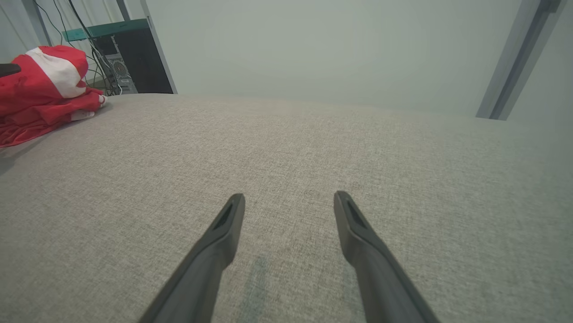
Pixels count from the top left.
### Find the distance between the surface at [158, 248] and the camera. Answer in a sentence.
The camera is 13.7 centimeters from the surface at [158, 248].

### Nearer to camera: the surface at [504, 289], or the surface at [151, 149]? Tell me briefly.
Looks like the surface at [504, 289].

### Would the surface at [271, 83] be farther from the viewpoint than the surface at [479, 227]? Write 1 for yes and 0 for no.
1

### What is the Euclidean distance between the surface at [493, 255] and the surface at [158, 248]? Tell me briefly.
Close to 19.3 centimeters.

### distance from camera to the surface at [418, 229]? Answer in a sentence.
It's about 13.2 centimeters away.

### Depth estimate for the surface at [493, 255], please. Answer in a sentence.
Its depth is about 11.5 centimeters.

